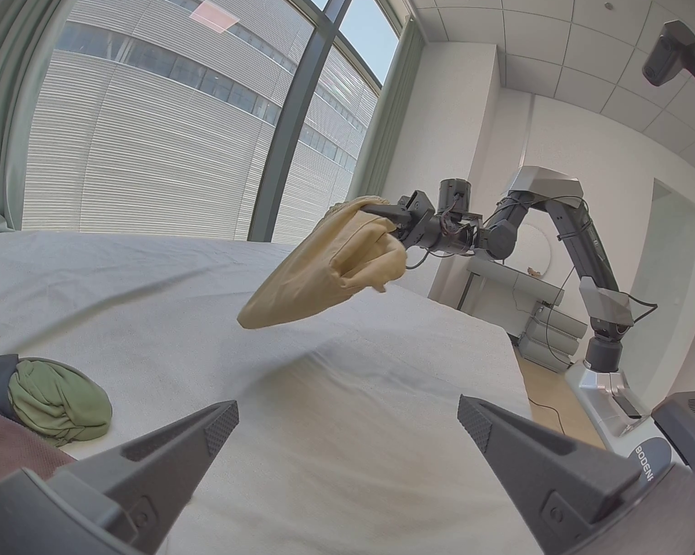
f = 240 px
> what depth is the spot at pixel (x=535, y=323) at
The spot at pixel (x=535, y=323) sits about 1.998 meters away.
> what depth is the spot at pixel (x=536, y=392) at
The spot at pixel (x=536, y=392) sits about 1.445 meters away.
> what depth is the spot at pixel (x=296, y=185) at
The spot at pixel (x=296, y=185) sits about 1.610 meters away.
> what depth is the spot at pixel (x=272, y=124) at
The spot at pixel (x=272, y=124) sits about 1.319 meters away.
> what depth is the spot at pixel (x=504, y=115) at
The spot at pixel (x=504, y=115) sits about 2.238 meters away.
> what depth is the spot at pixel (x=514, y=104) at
The spot at pixel (x=514, y=104) sits about 2.154 meters away.
